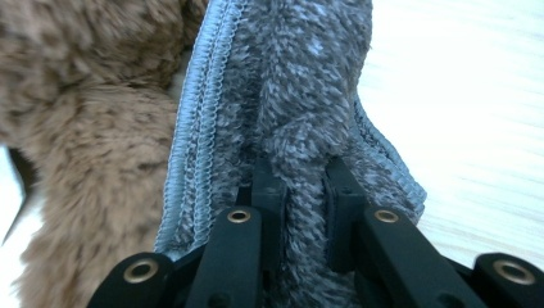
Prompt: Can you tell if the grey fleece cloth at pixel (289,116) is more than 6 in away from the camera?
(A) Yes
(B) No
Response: (B) No

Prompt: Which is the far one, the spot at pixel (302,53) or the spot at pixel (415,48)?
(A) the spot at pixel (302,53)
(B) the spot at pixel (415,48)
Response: (B) the spot at pixel (415,48)

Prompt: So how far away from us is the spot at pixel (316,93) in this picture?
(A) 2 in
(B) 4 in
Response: (B) 4 in

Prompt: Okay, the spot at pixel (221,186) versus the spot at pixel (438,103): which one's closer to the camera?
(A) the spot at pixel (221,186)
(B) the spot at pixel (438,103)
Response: (A) the spot at pixel (221,186)

